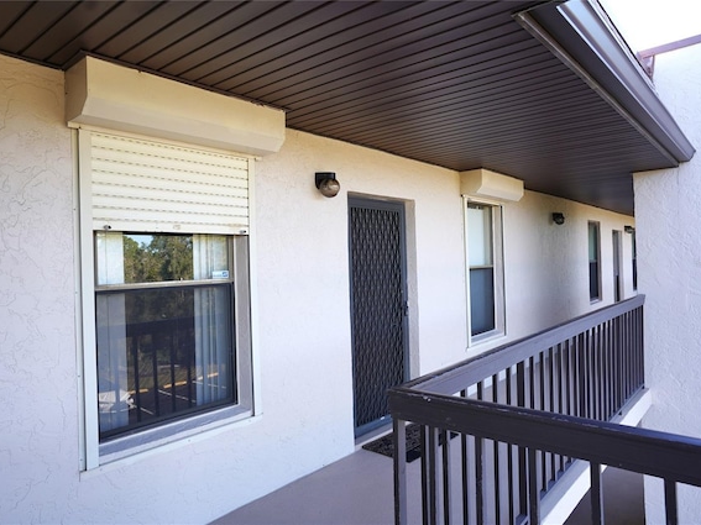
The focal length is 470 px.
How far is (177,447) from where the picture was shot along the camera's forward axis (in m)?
2.63

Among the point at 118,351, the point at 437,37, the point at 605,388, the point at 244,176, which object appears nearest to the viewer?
the point at 437,37

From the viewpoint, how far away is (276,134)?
2963 mm

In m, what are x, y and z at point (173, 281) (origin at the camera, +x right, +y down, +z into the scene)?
(-1.04, 0.11, 2.77)

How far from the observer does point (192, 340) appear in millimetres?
2888

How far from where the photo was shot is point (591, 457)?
4.50 feet

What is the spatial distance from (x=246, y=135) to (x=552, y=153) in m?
3.13

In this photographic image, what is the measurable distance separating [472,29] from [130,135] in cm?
177

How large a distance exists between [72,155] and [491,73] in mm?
2170

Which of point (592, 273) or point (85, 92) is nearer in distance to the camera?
point (85, 92)

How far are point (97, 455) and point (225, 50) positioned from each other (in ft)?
6.75

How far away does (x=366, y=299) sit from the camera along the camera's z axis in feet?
13.8

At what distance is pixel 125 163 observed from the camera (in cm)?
247

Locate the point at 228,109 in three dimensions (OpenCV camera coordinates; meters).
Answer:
(-0.70, -0.88, 2.70)

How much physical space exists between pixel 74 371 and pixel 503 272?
5056mm

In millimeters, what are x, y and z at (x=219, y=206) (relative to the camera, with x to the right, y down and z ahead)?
(-803, -341, 2883)

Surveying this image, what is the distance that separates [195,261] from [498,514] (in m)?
2.11

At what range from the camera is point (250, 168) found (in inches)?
120

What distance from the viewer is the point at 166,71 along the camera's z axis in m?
2.39

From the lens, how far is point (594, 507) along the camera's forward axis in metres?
1.44

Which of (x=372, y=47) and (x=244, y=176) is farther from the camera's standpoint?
(x=244, y=176)

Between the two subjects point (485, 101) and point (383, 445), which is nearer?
point (485, 101)

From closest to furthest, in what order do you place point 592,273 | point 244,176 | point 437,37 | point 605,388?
point 437,37 → point 244,176 → point 605,388 → point 592,273
